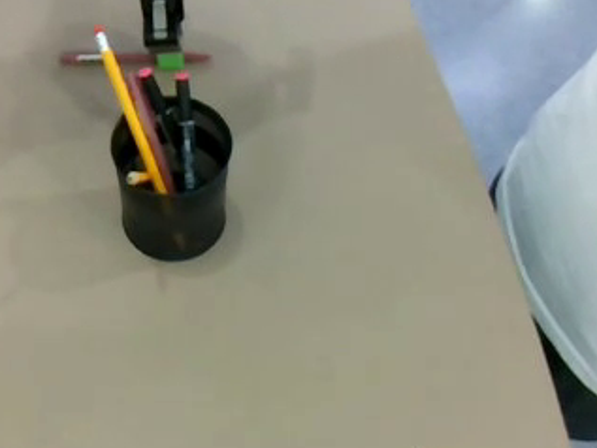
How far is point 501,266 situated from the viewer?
559mm

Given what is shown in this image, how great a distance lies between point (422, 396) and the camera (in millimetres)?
493

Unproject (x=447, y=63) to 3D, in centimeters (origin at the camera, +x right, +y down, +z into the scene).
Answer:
(46.1, -49.4, 204.0)

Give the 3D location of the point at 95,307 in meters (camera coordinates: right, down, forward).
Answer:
(-0.150, 0.061, 0.489)

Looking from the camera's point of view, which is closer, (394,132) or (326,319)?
(326,319)

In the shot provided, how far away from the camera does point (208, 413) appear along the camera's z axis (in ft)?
1.525

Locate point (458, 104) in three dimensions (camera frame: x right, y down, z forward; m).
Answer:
(0.471, -0.351, 1.958)

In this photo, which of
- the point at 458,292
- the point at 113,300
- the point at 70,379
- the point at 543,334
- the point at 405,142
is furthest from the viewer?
the point at 543,334

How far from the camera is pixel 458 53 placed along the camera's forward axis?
6.790ft

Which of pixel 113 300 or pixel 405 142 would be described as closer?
pixel 113 300

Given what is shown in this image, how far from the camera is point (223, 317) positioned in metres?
0.501

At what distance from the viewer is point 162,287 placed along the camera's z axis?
1.659 feet

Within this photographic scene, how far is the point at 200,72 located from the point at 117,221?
6.69 inches

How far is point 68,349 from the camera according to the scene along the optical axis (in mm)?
471

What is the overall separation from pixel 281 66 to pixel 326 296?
0.761 ft

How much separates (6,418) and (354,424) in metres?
0.250

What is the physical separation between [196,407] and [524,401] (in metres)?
0.252

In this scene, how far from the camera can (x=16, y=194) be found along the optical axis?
52.6cm

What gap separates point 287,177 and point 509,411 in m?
0.259

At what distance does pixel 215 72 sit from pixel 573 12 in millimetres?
2100

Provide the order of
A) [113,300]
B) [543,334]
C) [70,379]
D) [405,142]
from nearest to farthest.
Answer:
[70,379] → [113,300] → [405,142] → [543,334]

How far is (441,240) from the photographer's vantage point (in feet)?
1.844

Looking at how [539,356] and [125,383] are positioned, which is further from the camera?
[539,356]
